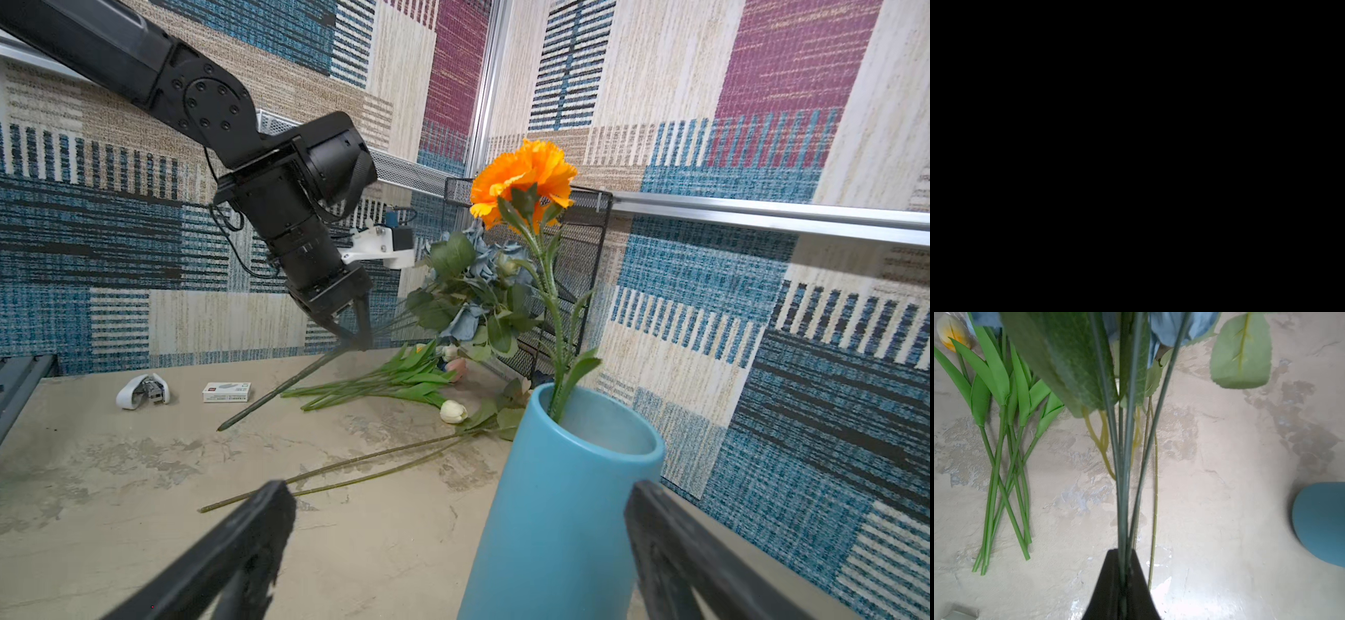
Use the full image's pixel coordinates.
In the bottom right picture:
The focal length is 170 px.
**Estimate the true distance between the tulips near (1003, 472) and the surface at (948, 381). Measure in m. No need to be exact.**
approximately 0.16 m

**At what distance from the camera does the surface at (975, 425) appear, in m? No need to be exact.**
approximately 0.22 m

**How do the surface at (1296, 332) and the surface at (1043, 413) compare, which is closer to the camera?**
the surface at (1043, 413)

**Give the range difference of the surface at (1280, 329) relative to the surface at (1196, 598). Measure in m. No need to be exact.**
approximately 0.09 m

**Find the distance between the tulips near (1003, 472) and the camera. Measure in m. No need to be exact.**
approximately 0.21 m

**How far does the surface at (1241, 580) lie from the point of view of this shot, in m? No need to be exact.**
approximately 0.25 m

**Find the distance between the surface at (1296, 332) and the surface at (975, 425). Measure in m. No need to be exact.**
approximately 0.55 m

